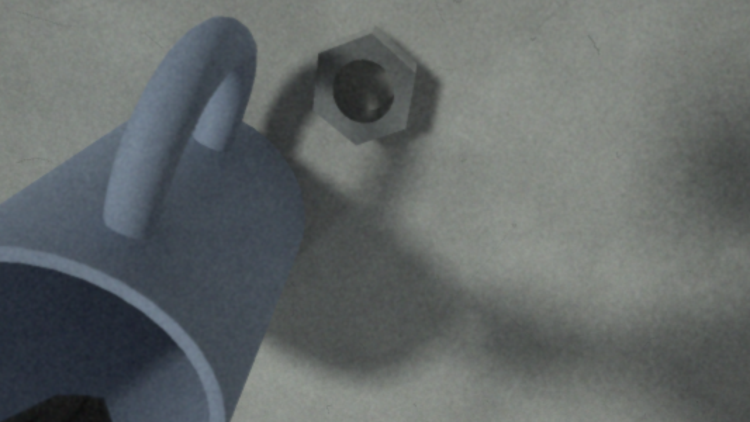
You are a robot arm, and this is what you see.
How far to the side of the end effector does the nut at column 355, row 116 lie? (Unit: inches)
0.8 in left
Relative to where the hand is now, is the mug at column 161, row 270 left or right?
left
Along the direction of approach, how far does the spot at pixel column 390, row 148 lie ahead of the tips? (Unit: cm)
11.4 cm
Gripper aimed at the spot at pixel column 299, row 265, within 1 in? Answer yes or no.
no
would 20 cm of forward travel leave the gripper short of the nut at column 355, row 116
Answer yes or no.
no
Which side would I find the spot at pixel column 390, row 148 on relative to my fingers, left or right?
left
